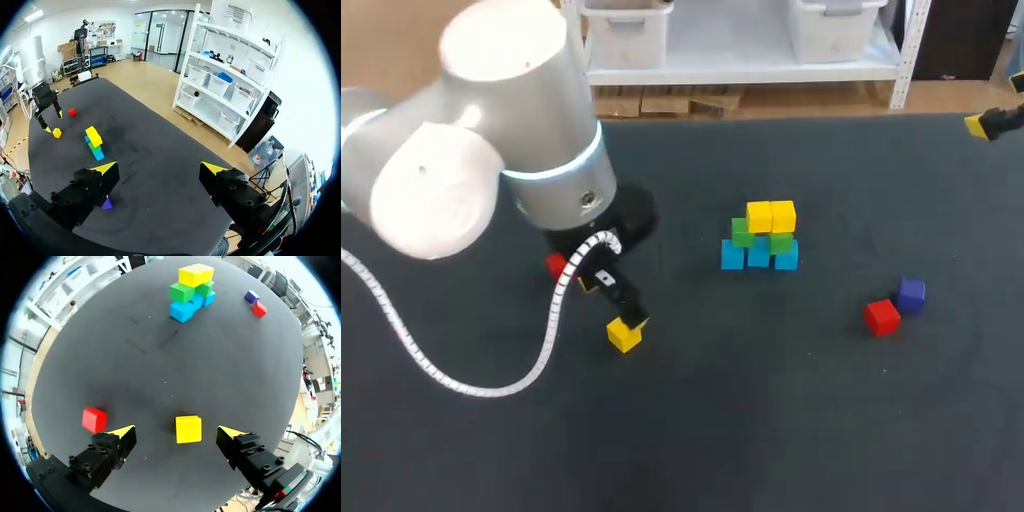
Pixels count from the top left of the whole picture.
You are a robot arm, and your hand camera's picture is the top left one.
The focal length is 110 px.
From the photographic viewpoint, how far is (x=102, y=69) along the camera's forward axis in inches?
109.41

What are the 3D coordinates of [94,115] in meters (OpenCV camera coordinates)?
(-0.336, -0.047, 0.476)

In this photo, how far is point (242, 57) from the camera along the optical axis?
3.715 ft

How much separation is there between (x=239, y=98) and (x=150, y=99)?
1419mm

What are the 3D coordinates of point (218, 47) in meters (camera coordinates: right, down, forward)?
(0.856, -1.200, 1.289)

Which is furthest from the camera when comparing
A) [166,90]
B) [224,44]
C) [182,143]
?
[166,90]

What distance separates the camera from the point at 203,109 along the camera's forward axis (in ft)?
5.534

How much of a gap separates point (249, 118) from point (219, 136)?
0.582 m

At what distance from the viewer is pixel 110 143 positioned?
0.388 metres

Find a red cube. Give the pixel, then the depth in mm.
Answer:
(71, 112), 420 mm

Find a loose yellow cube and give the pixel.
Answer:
(56, 132)

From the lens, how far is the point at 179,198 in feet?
0.941

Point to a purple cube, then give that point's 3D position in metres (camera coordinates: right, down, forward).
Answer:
[107,203], at (-0.145, 0.208, 0.213)

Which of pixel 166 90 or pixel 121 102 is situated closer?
pixel 121 102

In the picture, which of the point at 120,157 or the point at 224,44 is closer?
the point at 120,157

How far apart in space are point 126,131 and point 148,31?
165.34 inches

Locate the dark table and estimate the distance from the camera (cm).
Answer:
(152, 130), 47.1 cm

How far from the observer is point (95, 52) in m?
2.712

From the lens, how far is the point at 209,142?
4.770 ft

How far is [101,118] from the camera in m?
0.468

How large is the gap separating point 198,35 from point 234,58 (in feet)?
2.758
